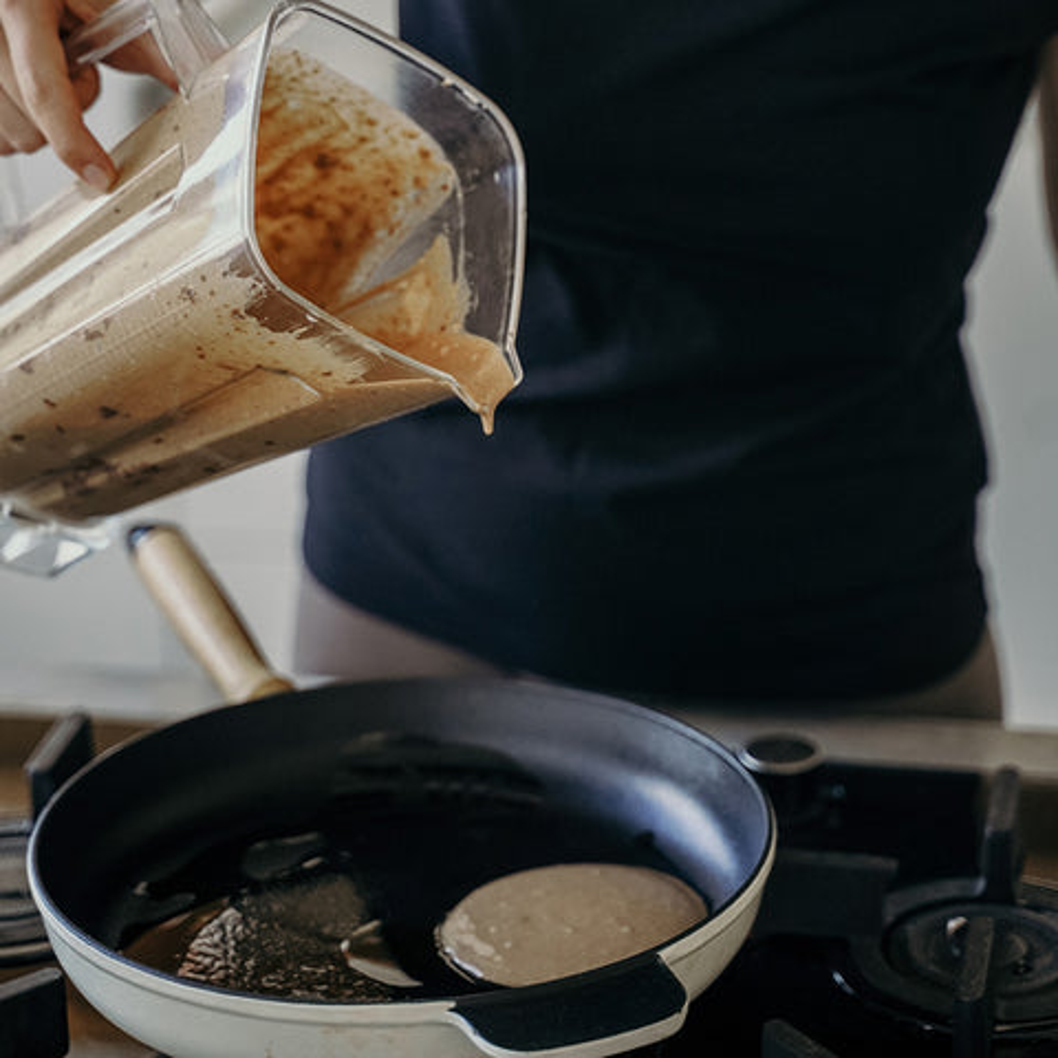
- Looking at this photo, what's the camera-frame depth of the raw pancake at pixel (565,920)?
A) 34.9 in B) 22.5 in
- A) 34.9 in
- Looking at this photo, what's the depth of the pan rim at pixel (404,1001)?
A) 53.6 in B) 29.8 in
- B) 29.8 in
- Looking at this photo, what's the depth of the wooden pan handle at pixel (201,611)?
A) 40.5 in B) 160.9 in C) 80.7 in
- A) 40.5 in
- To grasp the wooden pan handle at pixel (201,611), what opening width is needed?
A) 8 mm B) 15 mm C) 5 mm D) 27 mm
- D) 27 mm
